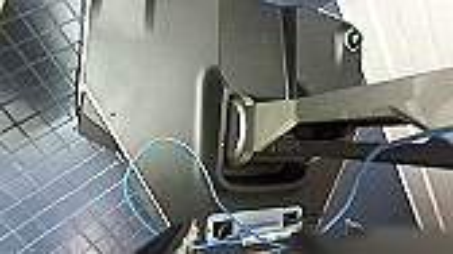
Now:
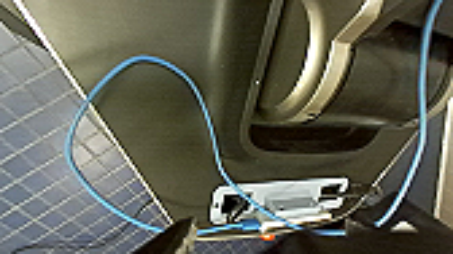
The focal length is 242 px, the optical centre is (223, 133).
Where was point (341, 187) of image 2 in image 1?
[297, 214]
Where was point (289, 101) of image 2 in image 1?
[236, 151]
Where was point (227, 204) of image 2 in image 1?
[216, 229]
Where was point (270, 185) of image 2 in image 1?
[244, 213]
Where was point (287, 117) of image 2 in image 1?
[239, 158]
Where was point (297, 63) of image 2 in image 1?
[238, 130]
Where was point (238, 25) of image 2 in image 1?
[208, 117]
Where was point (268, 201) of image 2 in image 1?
[246, 226]
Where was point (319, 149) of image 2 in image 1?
[271, 183]
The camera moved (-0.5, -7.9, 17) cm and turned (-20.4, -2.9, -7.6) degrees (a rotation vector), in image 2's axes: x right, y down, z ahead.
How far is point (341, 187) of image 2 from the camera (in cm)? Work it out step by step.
Same point in image 1: (297, 214)
Lens distortion: small
Without the rotation = (297, 214) rotated by (20.4, 2.9, 7.6) degrees = (301, 135)
Parallax in y = 135 - 187 = -52 px
Pixels from centre = 135 - 133 = 2 px
Depth = (focal length * move down - pixels from centre * move ahead) / parallax = (242 * (-7.9) - 2 * 17) / (-52) = (-1911.8 - 34) / (-52) = -1945.8 / (-52) = 37.4 cm
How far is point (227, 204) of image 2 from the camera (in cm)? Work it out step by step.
Same point in image 1: (216, 229)
Lens distortion: small
Without the rotation = (216, 229) rotated by (20.4, 2.9, 7.6) degrees = (222, 138)
Parallax in y = 138 - 204 = -66 px
Pixels from centre = 138 - 133 = 5 px
Depth = (focal length * move down - pixels from centre * move ahead) / parallax = (242 * (-7.9) - 5 * 17) / (-66) = (-1911.8 - 85) / (-66) = -1996.8 / (-66) = 30.3 cm
